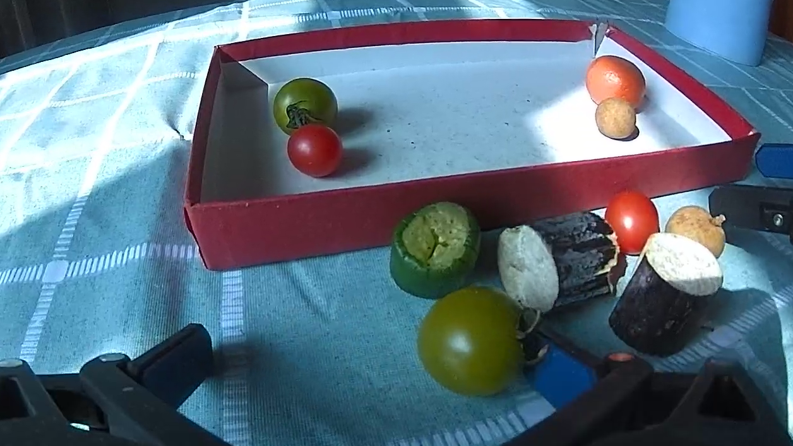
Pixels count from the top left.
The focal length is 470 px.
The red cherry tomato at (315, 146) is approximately 1 inch in width.
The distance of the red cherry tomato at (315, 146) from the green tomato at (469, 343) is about 5 inches.
